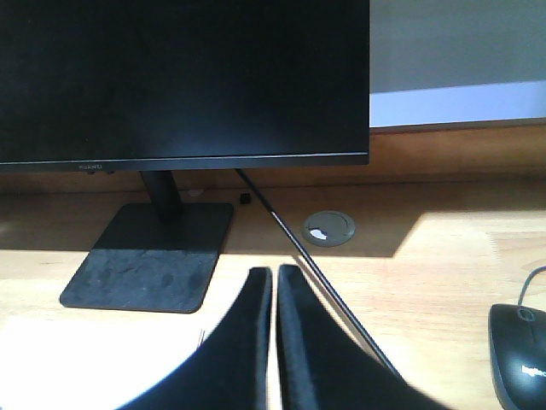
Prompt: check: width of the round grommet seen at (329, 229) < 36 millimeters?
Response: No.

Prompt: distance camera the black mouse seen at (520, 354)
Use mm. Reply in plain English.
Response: From the viewpoint of this photo, the black mouse seen at (520, 354) is 343 millimeters away.

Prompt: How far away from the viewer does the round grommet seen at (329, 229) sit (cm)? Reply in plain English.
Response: Along the camera's viewing axis, the round grommet seen at (329, 229) is 54.0 centimeters out.

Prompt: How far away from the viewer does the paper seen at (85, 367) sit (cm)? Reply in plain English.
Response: Along the camera's viewing axis, the paper seen at (85, 367) is 42.0 centimeters out.

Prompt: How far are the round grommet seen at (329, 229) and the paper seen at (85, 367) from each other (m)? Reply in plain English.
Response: Taking depth into account, the round grommet seen at (329, 229) and the paper seen at (85, 367) are 0.310 meters apart.

